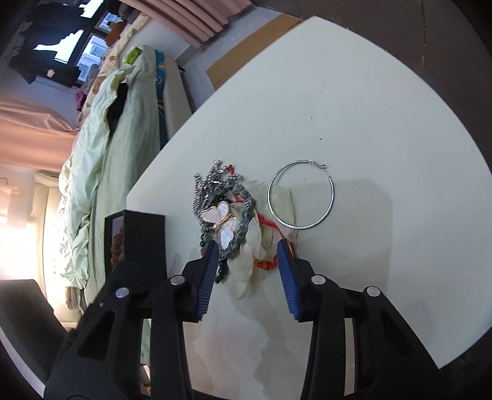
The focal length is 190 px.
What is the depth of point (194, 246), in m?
0.196
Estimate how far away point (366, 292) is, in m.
0.065
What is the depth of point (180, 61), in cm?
125.9
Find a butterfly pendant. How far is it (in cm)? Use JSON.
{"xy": [219, 215], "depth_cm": 16.2}
